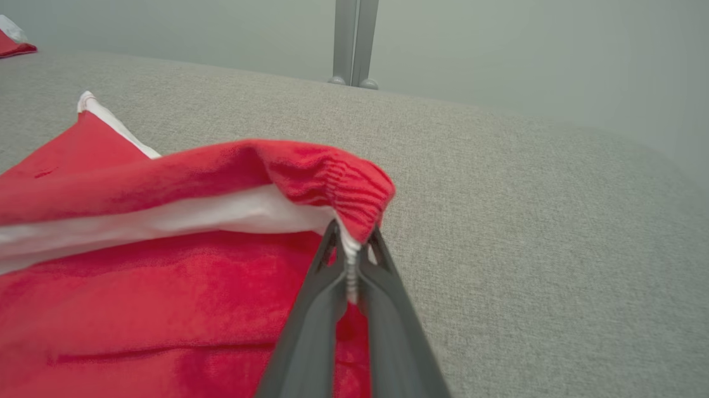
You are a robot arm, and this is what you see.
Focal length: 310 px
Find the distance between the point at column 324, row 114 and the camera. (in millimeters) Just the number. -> 290
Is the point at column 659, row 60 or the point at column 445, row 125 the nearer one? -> point at column 445, row 125
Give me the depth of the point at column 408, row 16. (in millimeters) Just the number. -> 552
